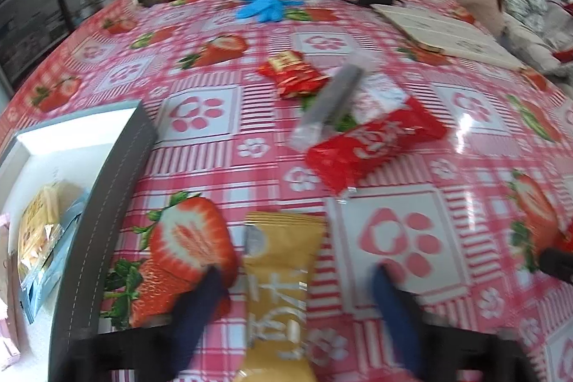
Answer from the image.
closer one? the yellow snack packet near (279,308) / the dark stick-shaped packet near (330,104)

It's the yellow snack packet.

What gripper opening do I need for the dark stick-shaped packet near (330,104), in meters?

Roughly 0.023 meters.

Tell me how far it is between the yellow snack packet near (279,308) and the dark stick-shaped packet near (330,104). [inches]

It's about 5.0 inches.

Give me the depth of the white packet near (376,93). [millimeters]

Looks like 170 millimeters.

